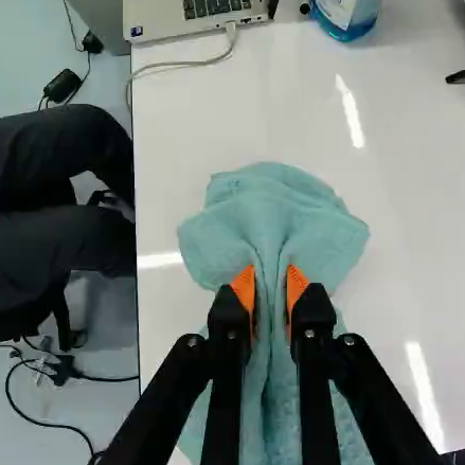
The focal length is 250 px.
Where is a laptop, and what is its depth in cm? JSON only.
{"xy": [168, 2], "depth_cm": 39.0}
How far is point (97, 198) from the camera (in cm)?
110.9
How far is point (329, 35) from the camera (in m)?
0.378
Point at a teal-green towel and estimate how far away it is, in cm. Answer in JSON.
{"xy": [270, 216], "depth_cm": 19.3}
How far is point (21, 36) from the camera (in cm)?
144.2
